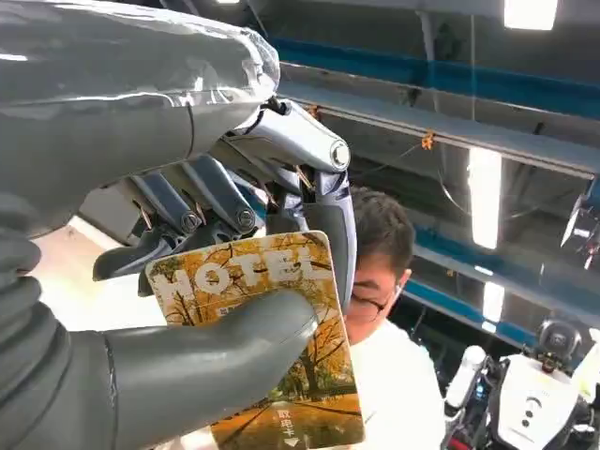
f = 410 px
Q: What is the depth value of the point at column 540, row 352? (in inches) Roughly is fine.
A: 71 inches or so.
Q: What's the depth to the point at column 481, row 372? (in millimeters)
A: 1826 millimeters or so.
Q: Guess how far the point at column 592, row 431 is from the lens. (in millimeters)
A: 1589 millimeters, roughly.
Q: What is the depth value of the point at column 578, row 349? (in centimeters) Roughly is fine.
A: Maybe 177 centimeters.
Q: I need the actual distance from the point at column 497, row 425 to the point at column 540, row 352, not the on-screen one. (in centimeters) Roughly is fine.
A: Straight line: 40 centimeters.
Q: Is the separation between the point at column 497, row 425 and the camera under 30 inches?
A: No
